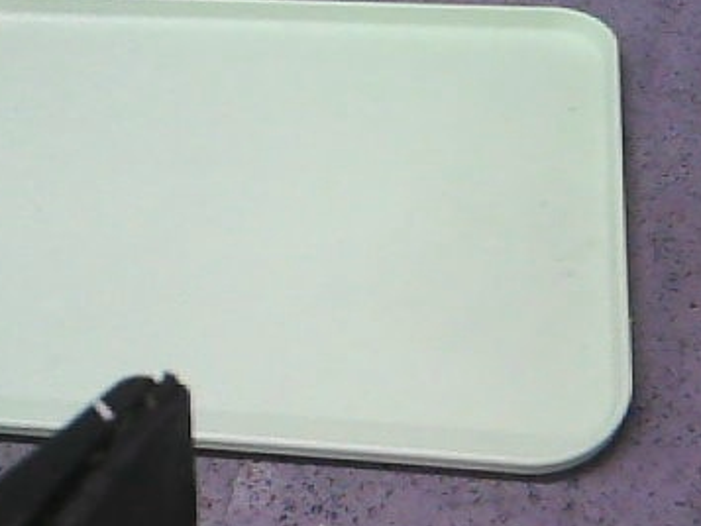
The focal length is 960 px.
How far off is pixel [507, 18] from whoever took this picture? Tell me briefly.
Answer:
Pixel [507, 18] has a depth from the camera of 483 mm.
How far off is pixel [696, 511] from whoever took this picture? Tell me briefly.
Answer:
Pixel [696, 511] has a depth from the camera of 301 mm.
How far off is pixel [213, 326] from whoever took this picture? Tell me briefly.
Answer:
Pixel [213, 326] has a depth from the camera of 369 mm.
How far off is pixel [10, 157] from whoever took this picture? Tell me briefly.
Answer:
Pixel [10, 157] has a depth from the camera of 446 mm.
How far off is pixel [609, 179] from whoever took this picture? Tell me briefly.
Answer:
Pixel [609, 179] has a depth from the camera of 400 mm.
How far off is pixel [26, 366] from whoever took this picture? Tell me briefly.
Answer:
Pixel [26, 366] has a depth from the camera of 365 mm.
